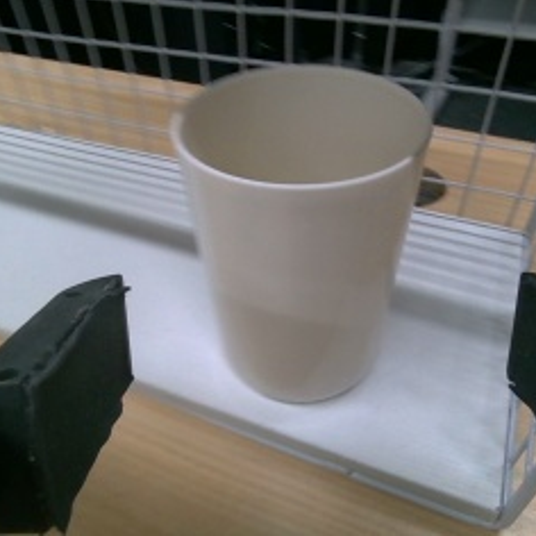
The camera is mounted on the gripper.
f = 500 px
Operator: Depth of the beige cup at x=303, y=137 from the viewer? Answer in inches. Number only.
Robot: 6.9
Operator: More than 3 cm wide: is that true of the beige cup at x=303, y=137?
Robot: Yes.
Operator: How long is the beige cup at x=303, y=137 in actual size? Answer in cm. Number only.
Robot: 11.4
